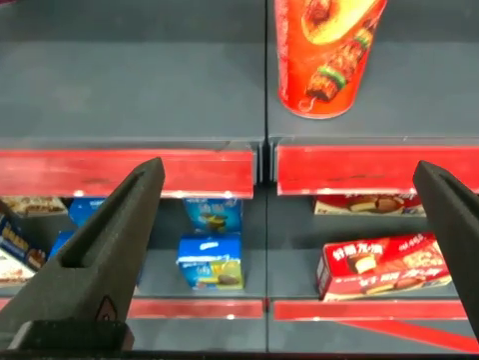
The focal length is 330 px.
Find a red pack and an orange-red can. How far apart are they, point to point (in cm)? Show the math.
Red pack: pixel (372, 266), depth ~ 50.6 cm
Orange-red can: pixel (325, 28), depth ~ 21.8 cm
Gap in the image plane ~ 26.8 cm
Depth gap = 50.6 - 21.8 = 28.8 cm
Distance = sqrt(gap in the image plane**2 + depth gap**2) = sqrt(26.8**2 + 28.8**2) = 39.3 cm
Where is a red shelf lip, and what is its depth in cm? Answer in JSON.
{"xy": [321, 169], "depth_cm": 27.2}
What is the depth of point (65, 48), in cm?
33.5
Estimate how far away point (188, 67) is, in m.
0.318
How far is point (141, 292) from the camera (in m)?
0.572
